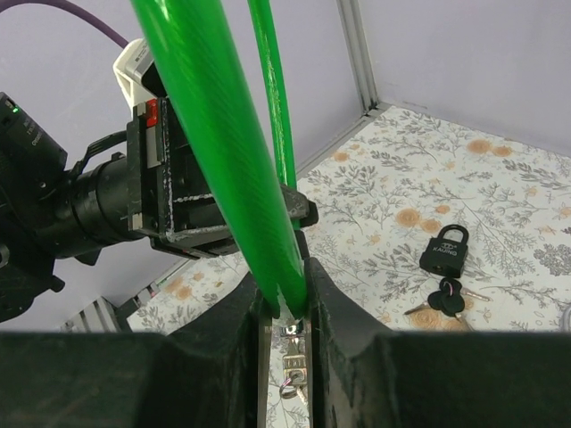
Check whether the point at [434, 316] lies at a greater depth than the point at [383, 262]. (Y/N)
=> N
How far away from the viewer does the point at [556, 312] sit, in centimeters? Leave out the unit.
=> 45.7
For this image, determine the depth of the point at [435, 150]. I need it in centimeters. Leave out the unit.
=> 71.8
